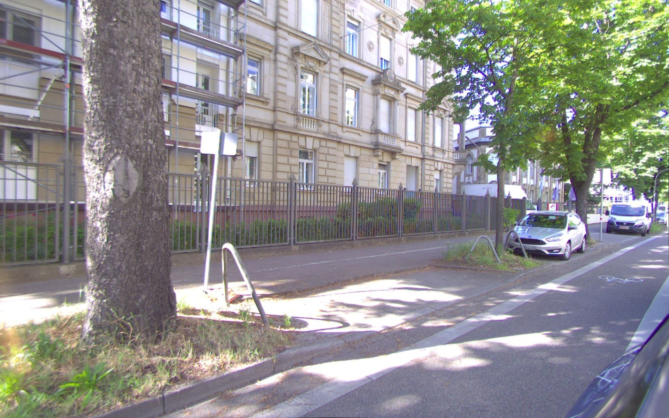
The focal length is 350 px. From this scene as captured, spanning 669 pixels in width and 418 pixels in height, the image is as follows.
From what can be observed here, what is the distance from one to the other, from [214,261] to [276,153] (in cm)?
889

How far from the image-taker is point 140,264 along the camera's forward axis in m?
7.07

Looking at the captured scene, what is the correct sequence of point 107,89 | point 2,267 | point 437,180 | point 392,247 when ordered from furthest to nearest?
point 437,180, point 392,247, point 2,267, point 107,89

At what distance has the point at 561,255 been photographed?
1063 cm

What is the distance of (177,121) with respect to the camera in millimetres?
12108

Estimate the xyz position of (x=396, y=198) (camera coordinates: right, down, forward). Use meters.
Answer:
(2.84, -0.29, 14.80)

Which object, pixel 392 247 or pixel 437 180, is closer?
pixel 392 247

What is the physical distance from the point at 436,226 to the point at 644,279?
769cm

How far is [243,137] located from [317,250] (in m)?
6.33

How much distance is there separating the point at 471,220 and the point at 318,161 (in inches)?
322

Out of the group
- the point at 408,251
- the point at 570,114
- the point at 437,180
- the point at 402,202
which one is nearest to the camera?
the point at 408,251

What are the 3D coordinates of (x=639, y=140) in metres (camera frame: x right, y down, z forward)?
(23.99, -4.79, 26.84)

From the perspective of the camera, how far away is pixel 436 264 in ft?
29.1

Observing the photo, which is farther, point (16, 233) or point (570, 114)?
point (570, 114)

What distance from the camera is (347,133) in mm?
19447

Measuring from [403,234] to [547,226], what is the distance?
483cm

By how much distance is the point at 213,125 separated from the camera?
47.0ft

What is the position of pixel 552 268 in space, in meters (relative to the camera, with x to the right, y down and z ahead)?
(5.85, 1.61, 9.09)

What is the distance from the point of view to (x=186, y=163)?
44.4 ft

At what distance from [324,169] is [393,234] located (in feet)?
21.2

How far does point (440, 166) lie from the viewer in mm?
25675

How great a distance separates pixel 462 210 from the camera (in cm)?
1643

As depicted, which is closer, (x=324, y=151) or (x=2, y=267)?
(x=2, y=267)
